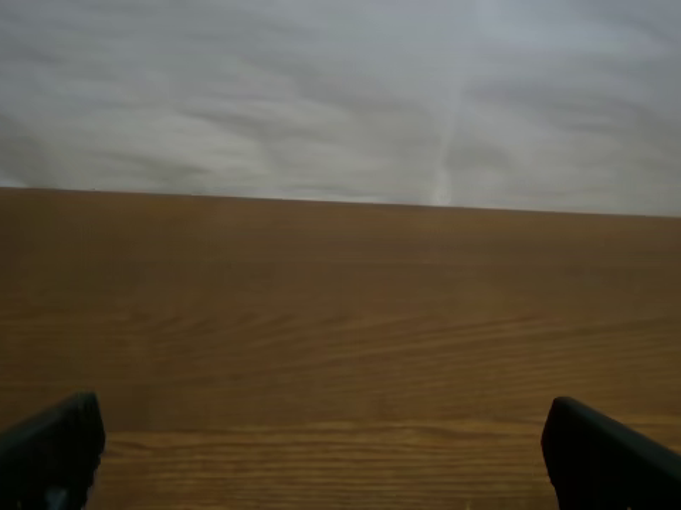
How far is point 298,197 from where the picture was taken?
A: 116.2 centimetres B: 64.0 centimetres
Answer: B: 64.0 centimetres
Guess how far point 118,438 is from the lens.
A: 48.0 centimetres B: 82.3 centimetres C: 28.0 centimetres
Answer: C: 28.0 centimetres
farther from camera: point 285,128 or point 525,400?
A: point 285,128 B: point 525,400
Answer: A: point 285,128
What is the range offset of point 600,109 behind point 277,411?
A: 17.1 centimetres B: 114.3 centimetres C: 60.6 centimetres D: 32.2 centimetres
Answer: D: 32.2 centimetres
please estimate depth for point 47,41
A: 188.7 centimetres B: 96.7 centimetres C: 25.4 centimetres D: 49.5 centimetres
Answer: D: 49.5 centimetres
